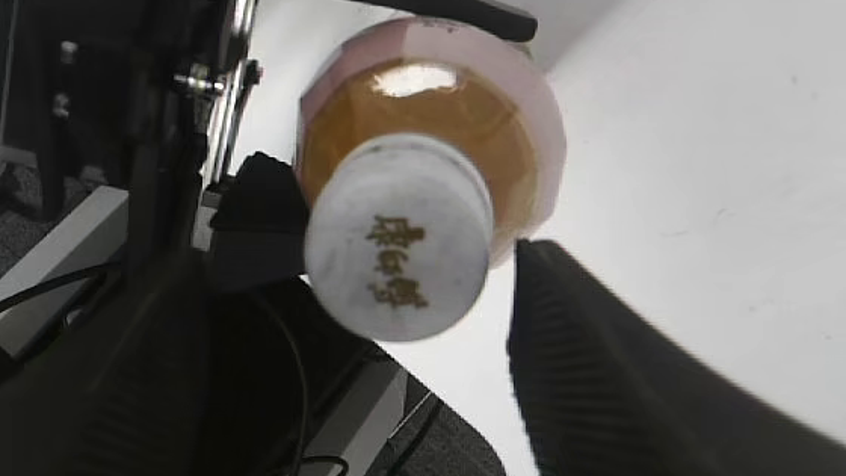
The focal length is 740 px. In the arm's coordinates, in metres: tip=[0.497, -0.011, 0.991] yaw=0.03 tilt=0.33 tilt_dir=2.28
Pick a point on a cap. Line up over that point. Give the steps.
Cap: at (401, 239)
Spot straight below the gripper: (359, 299)
Error right in the picture ≈ 0.009 m
Error up in the picture ≈ 0.015 m
Picture right, in the arm's axes = (cos(yaw), sin(yaw)) = (cos(0.03), sin(0.03)) = (1.000, 0.030)
Picture up, in the arm's axes = (-sin(yaw), cos(yaw)) = (-0.030, 1.000)
Move = error right * picture right + error up * picture up = 0.009 * (1.000, 0.030) + 0.015 * (-0.030, 1.000) = (0.009, 0.015) m
New position = tip + move = (0.497, -0.011) + (0.009, 0.015) = (0.506, 0.004) m
Length of the move = sqrt(0.009^2 + 0.015^2) = 0.017 m
Already lined up (within 0.02 m)? 0.017 < 0.02, so yes
